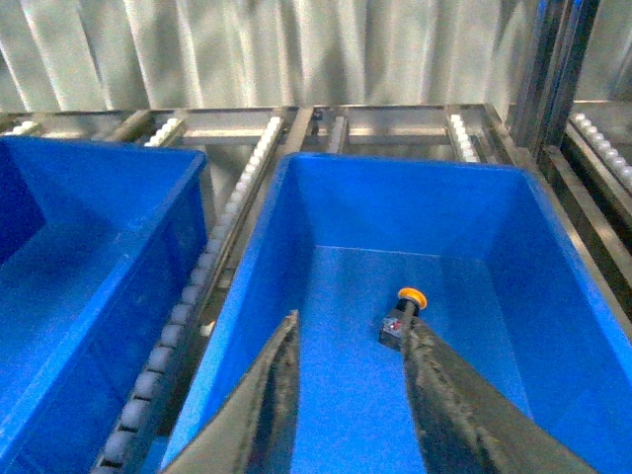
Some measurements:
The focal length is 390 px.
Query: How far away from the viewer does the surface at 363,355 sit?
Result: It's 49.1 cm away.
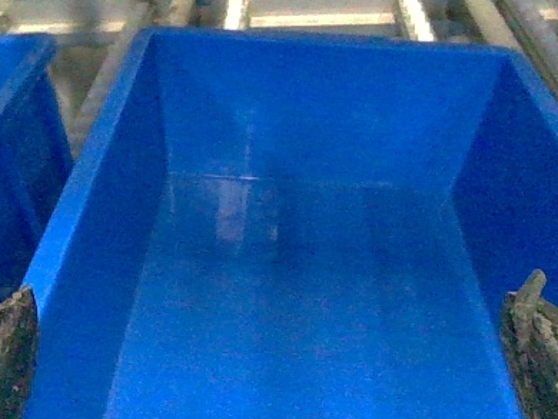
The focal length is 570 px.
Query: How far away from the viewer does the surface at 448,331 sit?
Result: It's 52.6 cm away.
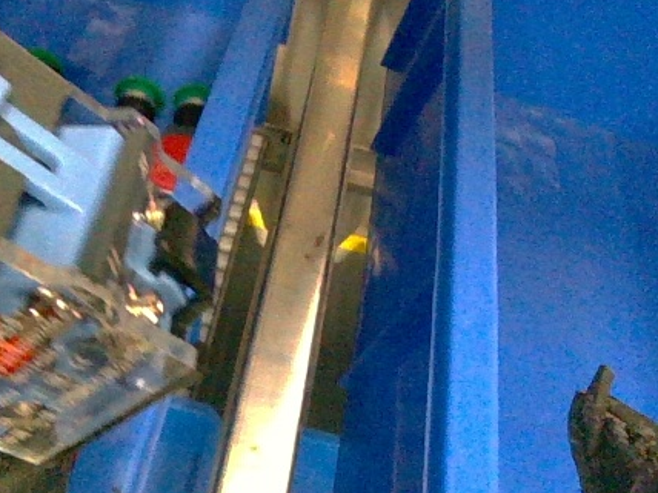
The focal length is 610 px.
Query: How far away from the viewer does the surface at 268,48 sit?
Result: It's 26.4 cm away.
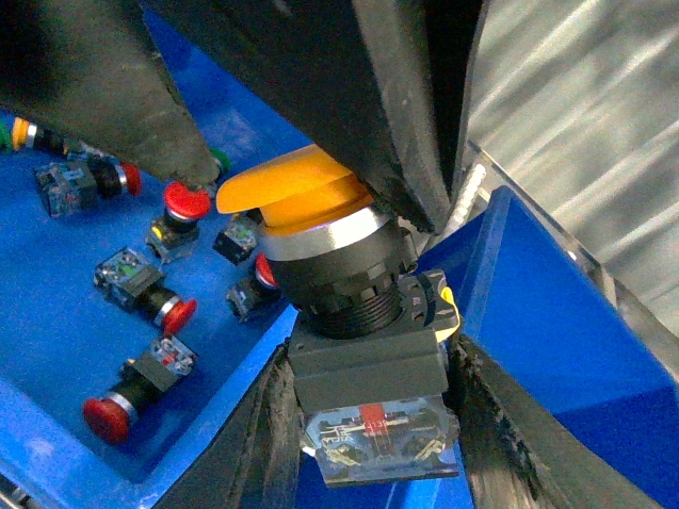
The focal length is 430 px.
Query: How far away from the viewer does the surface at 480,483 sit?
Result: It's 7.7 cm away.
